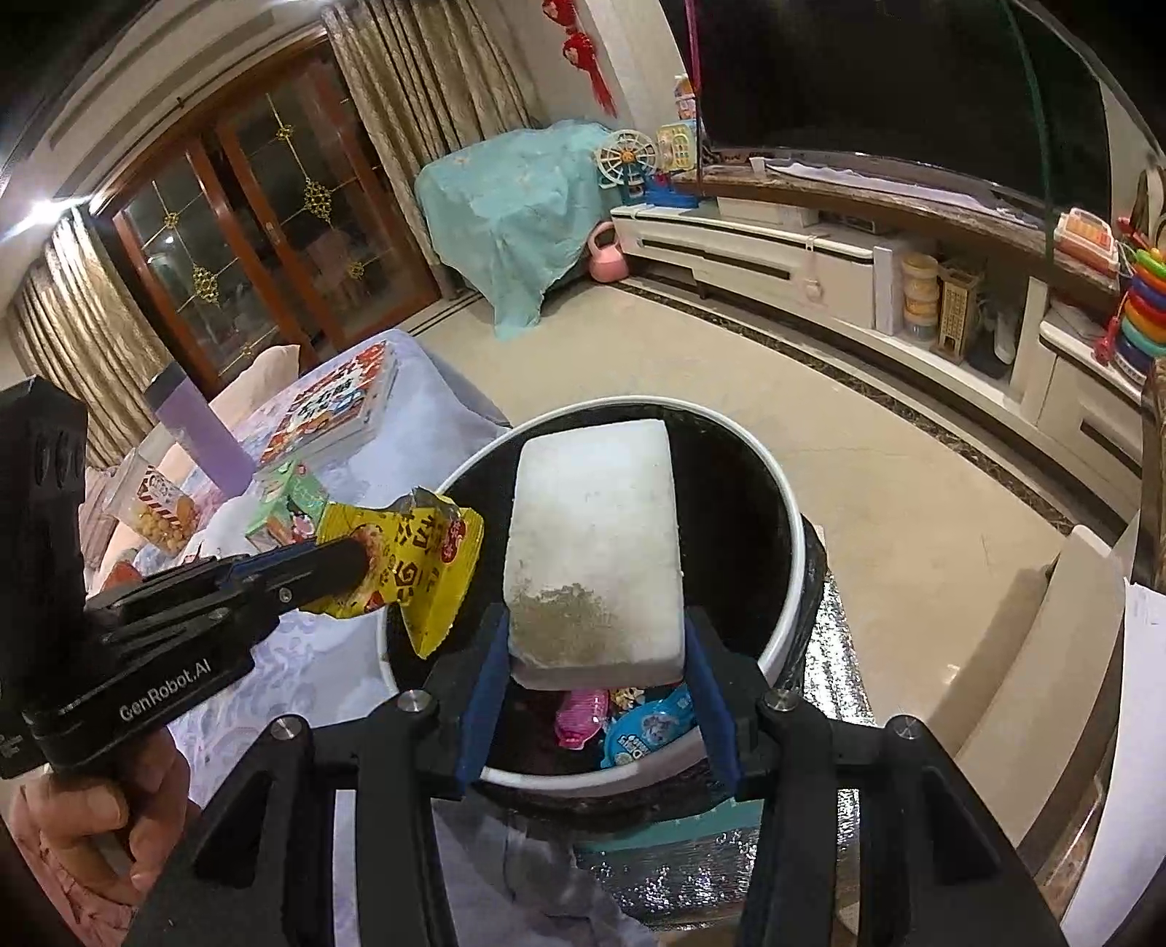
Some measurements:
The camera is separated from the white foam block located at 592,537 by 12 cm.
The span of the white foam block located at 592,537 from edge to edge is 5 cm.
